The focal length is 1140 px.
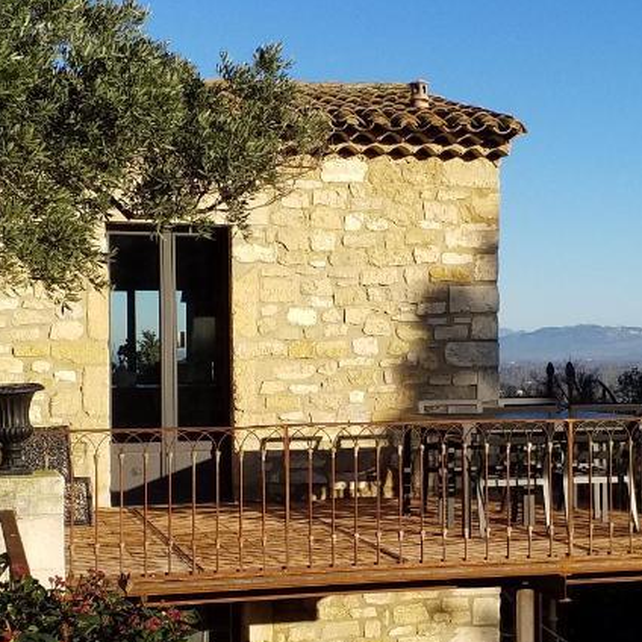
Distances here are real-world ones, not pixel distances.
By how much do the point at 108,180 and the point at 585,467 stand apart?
13.2 feet

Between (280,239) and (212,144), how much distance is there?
6.03 feet

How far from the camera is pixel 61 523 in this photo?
237 inches

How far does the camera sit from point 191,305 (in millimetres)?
9729

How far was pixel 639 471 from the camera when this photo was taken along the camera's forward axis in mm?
9595

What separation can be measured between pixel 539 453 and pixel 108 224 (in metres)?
3.85

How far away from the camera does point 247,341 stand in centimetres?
937

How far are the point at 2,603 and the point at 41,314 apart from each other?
5659 mm

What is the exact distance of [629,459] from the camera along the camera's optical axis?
797cm

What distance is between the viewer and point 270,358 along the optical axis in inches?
371

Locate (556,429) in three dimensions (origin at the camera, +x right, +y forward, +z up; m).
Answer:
(1.78, 8.55, -0.82)

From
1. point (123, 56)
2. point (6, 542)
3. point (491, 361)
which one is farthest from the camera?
point (491, 361)

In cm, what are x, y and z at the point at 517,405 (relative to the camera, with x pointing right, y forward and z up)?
(178, 1029, -77)

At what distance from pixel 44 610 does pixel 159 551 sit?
3692mm

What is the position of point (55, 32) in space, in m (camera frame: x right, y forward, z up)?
(-1.49, 6.54, 1.61)

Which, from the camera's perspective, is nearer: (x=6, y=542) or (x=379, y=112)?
(x=6, y=542)

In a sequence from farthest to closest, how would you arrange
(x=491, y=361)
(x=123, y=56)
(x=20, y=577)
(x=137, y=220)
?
(x=491, y=361)
(x=137, y=220)
(x=123, y=56)
(x=20, y=577)

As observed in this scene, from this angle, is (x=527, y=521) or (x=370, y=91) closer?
(x=527, y=521)

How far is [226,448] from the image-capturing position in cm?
943

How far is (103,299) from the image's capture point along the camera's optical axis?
30.2 ft

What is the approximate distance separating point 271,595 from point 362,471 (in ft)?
9.64

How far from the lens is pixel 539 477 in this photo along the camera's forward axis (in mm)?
8644

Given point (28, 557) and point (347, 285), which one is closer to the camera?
point (28, 557)
